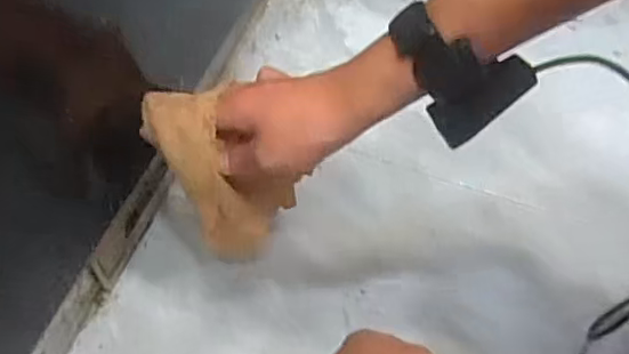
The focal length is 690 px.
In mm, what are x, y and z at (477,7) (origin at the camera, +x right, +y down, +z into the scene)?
(92, -95, 389)

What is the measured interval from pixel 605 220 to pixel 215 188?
36.6 centimetres

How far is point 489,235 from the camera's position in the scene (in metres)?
0.639

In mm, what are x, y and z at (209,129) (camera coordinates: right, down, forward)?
(-72, -32, 471)

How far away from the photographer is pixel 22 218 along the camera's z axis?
64.9 cm

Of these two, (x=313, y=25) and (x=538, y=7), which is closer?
(x=538, y=7)

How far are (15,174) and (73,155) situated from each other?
0.190ft

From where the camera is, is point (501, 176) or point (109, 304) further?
point (501, 176)

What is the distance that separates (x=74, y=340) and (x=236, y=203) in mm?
189

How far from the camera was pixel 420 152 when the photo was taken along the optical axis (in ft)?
2.208

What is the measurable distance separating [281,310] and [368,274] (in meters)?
0.082

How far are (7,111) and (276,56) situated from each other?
28.5 cm

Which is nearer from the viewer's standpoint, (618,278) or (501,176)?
(618,278)

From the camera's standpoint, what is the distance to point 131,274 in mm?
597

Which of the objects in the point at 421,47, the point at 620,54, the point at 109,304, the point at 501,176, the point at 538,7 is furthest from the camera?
the point at 620,54

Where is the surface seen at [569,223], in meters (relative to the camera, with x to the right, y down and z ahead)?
(0.232, 0.042, 0.642)

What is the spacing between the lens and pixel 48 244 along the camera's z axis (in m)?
0.653

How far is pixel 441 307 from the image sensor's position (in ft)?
1.948

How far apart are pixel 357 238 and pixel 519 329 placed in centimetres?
15.6

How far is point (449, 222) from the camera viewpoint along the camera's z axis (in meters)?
0.644

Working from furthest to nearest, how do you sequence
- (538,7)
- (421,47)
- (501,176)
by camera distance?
(501,176), (421,47), (538,7)

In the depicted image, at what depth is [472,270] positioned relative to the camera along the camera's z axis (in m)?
0.615

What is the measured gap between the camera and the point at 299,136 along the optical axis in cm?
43.5
